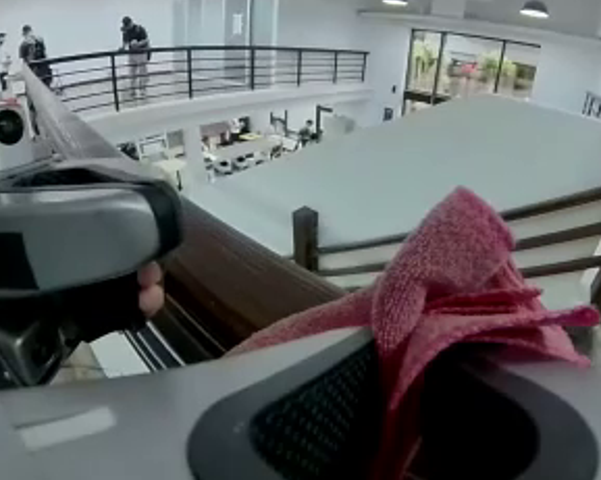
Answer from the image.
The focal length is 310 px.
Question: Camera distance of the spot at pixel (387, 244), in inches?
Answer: Roughly 72.1 in

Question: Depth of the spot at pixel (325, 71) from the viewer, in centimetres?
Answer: Roughly 644.4 cm

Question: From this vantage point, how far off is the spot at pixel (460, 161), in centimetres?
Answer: Roughly 132.3 cm

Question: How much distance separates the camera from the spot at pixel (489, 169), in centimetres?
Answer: Roughly 122.8 cm

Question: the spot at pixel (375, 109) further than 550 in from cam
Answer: No

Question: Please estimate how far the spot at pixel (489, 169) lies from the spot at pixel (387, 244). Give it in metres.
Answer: Roughly 0.775 m

